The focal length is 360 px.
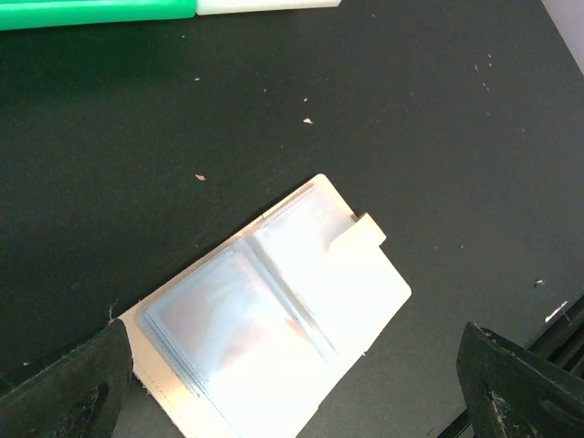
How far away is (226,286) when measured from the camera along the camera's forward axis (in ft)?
0.622

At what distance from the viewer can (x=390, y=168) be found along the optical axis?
0.279 meters

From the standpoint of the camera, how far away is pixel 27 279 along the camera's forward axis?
15.9 centimetres

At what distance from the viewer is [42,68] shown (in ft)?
0.618

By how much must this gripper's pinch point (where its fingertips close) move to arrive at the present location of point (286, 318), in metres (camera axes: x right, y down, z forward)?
(-0.004, 0.021, 0.104)

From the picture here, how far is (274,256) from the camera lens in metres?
0.209

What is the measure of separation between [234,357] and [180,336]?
29 mm

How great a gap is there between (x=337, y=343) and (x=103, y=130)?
6.99 inches

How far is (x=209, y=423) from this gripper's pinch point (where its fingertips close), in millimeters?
105

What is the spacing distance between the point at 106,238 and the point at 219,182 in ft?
0.225

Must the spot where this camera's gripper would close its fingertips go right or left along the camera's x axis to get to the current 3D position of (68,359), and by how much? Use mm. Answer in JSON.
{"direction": "left", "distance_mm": 46}

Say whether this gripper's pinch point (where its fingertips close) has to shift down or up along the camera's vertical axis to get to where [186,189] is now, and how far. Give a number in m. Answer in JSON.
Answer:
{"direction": "up", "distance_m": 0.052}

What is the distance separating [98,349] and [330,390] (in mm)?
156

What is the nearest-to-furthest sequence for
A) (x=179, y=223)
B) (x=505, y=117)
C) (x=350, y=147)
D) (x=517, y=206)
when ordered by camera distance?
(x=179, y=223) < (x=350, y=147) < (x=517, y=206) < (x=505, y=117)

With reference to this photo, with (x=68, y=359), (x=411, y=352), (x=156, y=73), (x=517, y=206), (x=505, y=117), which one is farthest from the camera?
(x=505, y=117)

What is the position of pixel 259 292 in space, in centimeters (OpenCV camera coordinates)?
(-1.8, 3.9, 19.7)

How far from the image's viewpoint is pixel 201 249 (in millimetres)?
197

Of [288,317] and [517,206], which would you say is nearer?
[288,317]

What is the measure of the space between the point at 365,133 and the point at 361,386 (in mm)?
180

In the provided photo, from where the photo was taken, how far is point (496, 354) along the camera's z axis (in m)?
0.076

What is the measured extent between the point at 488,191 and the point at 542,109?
18.5cm

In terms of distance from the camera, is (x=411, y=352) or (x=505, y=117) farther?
(x=505, y=117)

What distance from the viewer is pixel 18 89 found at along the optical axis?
0.592 feet

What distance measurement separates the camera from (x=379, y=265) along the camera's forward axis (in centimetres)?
23.9

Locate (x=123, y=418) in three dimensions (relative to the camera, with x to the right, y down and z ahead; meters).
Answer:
(-0.076, 0.088, 0.158)

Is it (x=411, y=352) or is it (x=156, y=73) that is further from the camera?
(x=411, y=352)

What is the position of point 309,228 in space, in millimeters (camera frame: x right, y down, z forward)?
(11, 4, 225)
